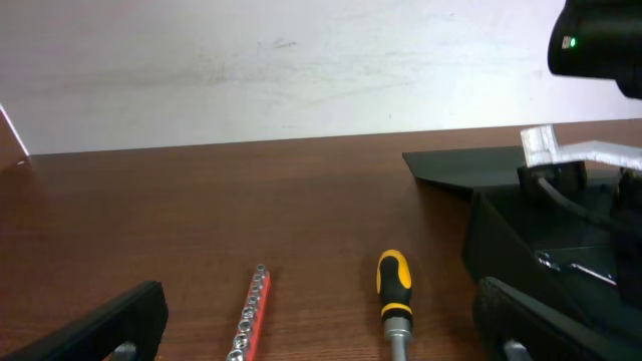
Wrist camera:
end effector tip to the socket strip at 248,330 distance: 7 inches
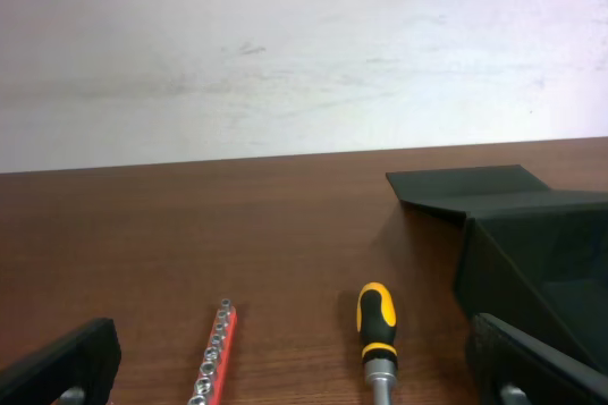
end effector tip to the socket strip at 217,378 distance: 7 inches
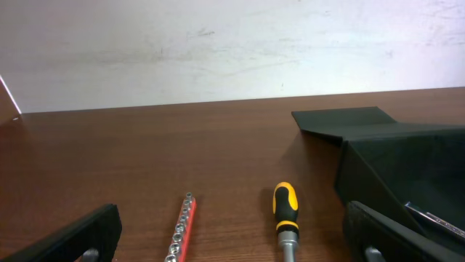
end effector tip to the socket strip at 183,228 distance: 8 inches
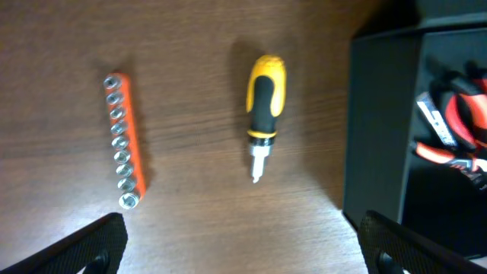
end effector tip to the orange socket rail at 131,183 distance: 6 inches
